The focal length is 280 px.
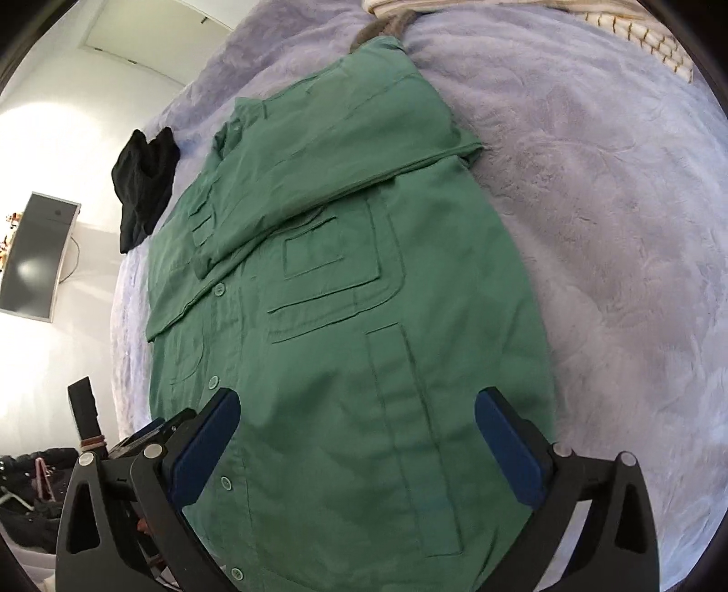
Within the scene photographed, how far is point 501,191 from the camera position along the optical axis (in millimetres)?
149

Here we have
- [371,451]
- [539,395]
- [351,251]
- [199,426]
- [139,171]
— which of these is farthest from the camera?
[139,171]

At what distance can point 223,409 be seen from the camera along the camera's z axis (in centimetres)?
9.3

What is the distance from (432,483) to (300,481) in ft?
0.315

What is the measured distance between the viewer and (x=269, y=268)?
0.781 ft

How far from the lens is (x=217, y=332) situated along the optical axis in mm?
278

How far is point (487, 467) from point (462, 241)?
12.4 cm

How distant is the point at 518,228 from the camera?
14.0cm

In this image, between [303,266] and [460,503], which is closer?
[460,503]

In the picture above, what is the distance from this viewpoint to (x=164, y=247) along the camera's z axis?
1.264 feet

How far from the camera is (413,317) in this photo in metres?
0.156

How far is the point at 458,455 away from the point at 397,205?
157 millimetres

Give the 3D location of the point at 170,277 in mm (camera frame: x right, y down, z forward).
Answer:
(-291, -50, 357)

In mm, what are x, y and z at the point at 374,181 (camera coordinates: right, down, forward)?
(11, -93, 189)

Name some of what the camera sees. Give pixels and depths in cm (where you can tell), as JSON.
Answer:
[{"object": "large green button shirt", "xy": [345, 291], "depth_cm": 18.5}, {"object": "black garment", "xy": [143, 186], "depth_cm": 47.4}, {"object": "monitor", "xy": [36, 254]}, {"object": "lavender blanket", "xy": [614, 218]}]

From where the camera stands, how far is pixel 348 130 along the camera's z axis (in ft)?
0.685

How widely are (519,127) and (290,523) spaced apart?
0.338m

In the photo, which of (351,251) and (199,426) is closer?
(199,426)
